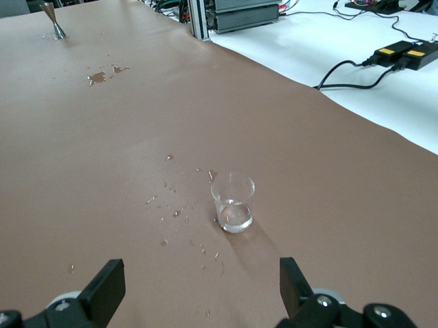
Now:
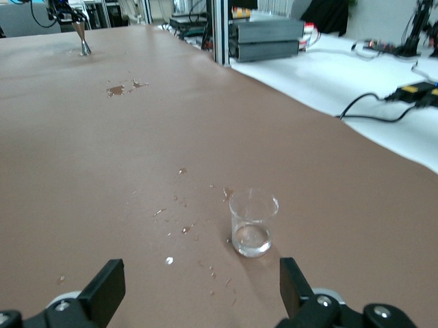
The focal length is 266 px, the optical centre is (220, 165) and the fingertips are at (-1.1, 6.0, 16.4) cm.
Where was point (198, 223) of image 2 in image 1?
[187, 206]
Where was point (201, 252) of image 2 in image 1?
[192, 232]
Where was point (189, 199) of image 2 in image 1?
[178, 184]
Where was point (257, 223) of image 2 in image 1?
[238, 204]
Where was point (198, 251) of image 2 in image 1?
[189, 232]
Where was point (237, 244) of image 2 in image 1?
[222, 223]
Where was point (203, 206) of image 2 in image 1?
[191, 190]
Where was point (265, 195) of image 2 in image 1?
[243, 178]
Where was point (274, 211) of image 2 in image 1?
[251, 193]
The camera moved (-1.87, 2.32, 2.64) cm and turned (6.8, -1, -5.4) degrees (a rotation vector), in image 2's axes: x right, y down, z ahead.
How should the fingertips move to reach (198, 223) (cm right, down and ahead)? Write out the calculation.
In image 1: (187, 206)
Lens distortion: small
Without the rotation = (187, 206) rotated by (-6.8, 1, 5.4) degrees = (186, 236)
Disparity in y = 236 - 223 = 13 px
Pixels from centre = 236 - 165 = 71 px
Depth = (focal length * move down - pixels from centre * move ahead) / disparity = (266 * 2.32 - 71 * 2.64) / 13 = (617.12 - 187.44) / 13 = 429.68 / 13 = 33.1 cm
Right of the camera = (x - centre x) * depth / focal length = (198 - 220) * 33.1 / 266 = -2.7 cm
Down from the camera = (y - centre y) * depth / focal length = (223 - 165) * 33.1 / 266 = 7.2 cm
From the fingertips = (right, down, depth) - fingertips = (-2.7, 7.2, 33.1) - (-1.1, 6.0, 16.4) = (-1.6, 1.2, 16.7) cm
Between the fingers? no
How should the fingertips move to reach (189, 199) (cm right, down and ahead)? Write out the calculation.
In image 1: (178, 184)
Lens distortion: small
Without the rotation = (178, 184) rotated by (-6.8, 1, 5.4) degrees = (179, 212)
Disparity in y = 212 - 199 = 13 px
Pixels from centre = 212 - 165 = 47 px
Depth = (focal length * move down - pixels from centre * move ahead) / disparity = (266 * 2.32 - 47 * 2.64) / 13 = (617.12 - 124.08) / 13 = 493.04 / 13 = 37.9 cm
Right of the camera = (x - centre x) * depth / focal length = (189 - 220) * 37.9 / 266 = -4.4 cm
Down from the camera = (y - centre y) * depth / focal length = (199 - 165) * 37.9 / 266 = 4.8 cm
From the fingertips = (right, down, depth) - fingertips = (-4.4, 4.8, 37.9) - (-1.1, 6.0, 16.4) = (-3.3, -1.2, 21.5) cm
Between the fingers? no
